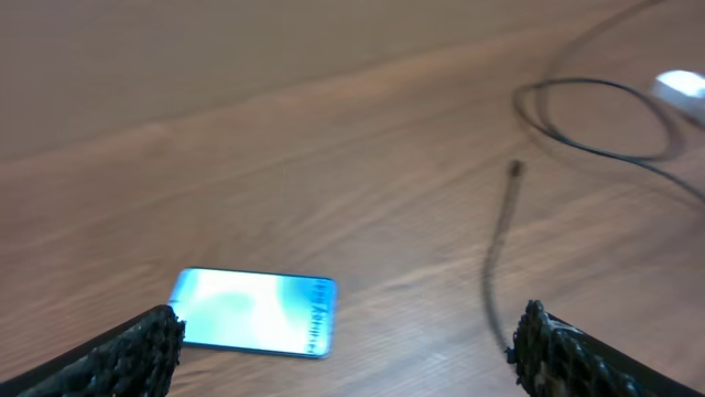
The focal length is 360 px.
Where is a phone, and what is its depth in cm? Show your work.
Location: (253, 312)
Opposite edges: (167, 302), (333, 319)
Apparent size = sqrt((333 - 167)^2 + (319 - 302)^2) = 167 px
Physical size: about 16.2 cm
Depth = focal length * physical size / apparent size = 360 * 16.2 / 167 = 34.9 cm
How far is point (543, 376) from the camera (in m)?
0.086
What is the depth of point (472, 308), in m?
0.342
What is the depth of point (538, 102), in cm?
53.8
